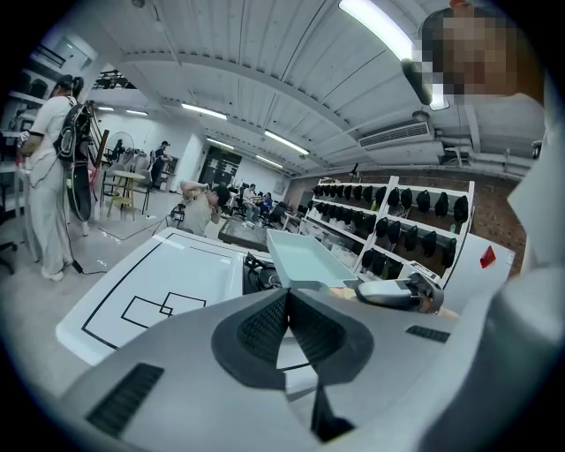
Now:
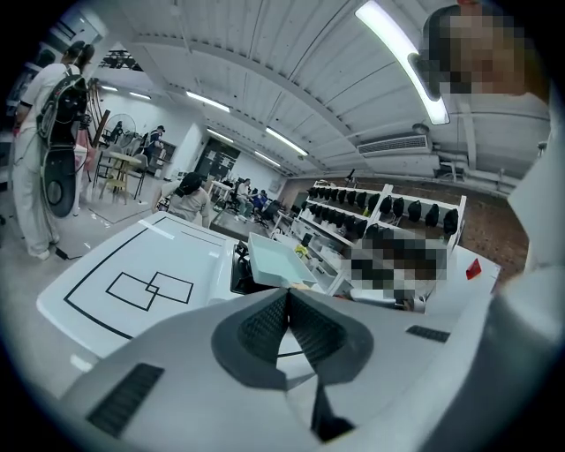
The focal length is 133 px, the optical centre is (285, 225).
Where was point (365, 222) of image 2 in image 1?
[373, 216]
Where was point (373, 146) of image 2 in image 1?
[375, 139]
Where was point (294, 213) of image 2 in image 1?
[301, 213]
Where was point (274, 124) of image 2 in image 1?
[272, 126]
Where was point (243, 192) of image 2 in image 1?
[248, 197]
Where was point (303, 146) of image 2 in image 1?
[303, 145]
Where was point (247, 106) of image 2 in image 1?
[243, 111]
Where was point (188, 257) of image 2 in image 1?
[199, 273]
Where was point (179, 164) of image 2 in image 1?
[183, 175]
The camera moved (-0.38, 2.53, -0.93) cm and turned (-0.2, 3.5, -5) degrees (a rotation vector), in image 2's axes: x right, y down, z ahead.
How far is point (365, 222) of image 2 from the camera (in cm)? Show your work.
In image 1: (373, 216)
Lens distortion: too large to triangulate
Depth ≈ 174.3 cm
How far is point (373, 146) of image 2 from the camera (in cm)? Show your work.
In image 1: (375, 139)
Lens distortion: too large to triangulate
Depth ≈ 191.7 cm
